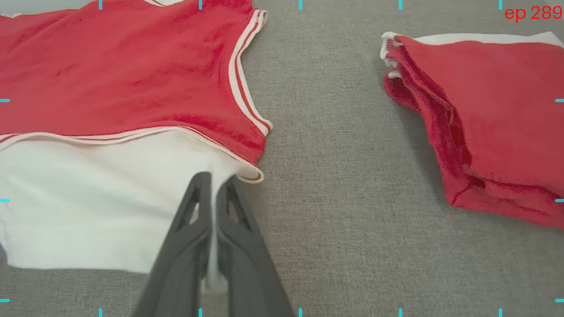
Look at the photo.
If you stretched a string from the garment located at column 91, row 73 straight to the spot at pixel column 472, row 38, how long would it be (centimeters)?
32.4 centimeters
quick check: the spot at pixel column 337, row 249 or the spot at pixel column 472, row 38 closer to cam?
The spot at pixel column 337, row 249
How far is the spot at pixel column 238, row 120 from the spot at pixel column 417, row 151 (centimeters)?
13.3 centimeters
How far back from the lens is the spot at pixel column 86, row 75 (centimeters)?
27.7 centimeters
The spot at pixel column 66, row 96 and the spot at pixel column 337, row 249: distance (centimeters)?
24.8 centimeters
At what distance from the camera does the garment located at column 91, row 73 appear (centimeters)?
28.0 centimeters
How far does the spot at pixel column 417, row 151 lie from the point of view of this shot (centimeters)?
25.6 centimeters
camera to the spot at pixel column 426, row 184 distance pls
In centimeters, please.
24.1 centimeters
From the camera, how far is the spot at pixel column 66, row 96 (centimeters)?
25.4 centimeters
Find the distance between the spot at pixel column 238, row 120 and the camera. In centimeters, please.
25.2 centimeters
